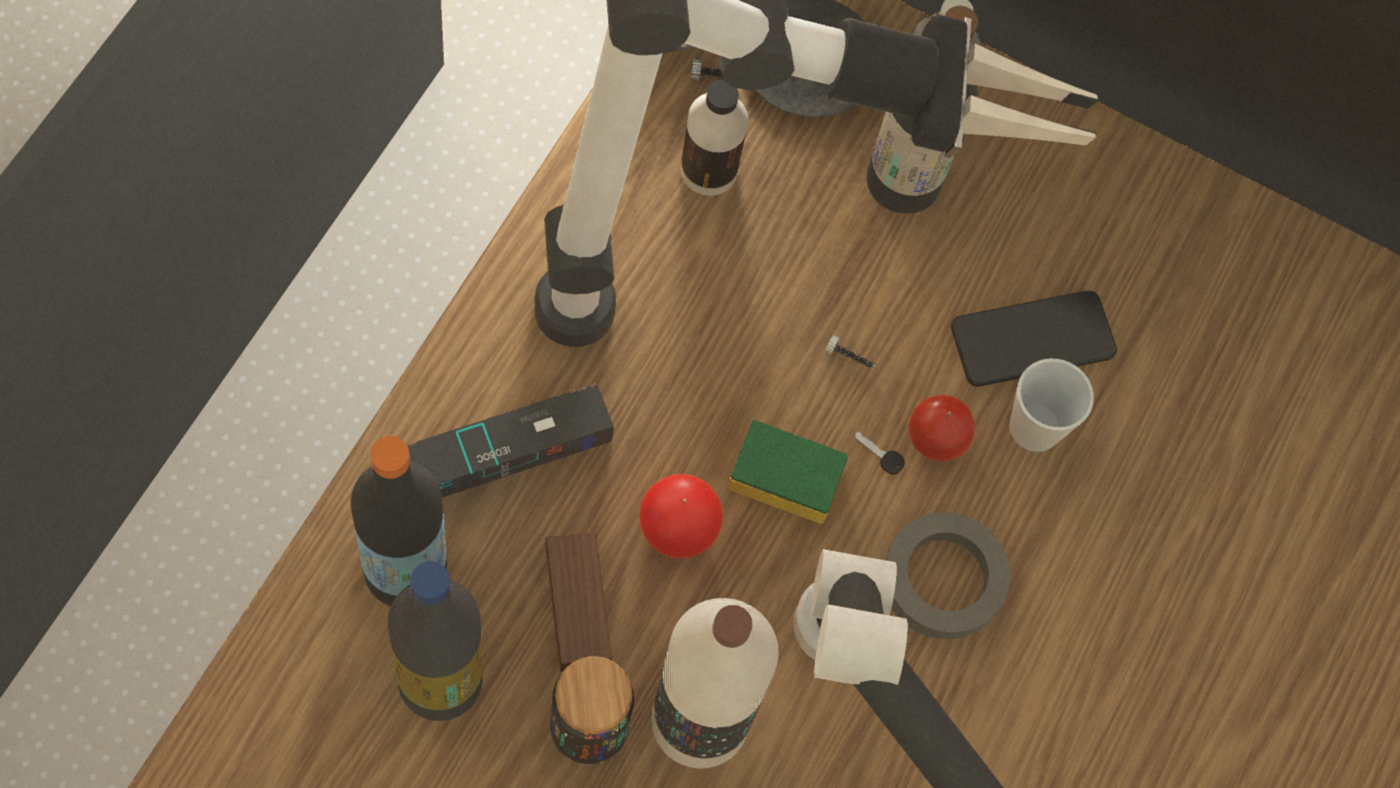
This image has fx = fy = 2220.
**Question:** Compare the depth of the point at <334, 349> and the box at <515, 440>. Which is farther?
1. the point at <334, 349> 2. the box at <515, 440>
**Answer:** 1

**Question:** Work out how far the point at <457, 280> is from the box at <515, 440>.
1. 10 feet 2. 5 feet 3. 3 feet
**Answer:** 3

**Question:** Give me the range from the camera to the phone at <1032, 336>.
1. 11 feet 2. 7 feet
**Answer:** 2

